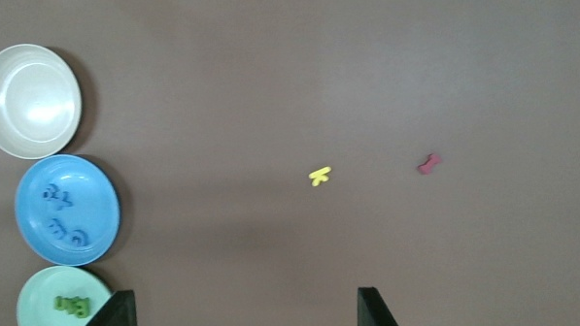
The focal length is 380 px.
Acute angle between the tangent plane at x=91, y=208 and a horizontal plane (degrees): 1
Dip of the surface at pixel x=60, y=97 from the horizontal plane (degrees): 2
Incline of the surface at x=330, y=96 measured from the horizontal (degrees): 0
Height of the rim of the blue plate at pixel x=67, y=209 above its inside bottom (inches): 0.8
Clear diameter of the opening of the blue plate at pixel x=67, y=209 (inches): 7.3
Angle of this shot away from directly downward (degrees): 9
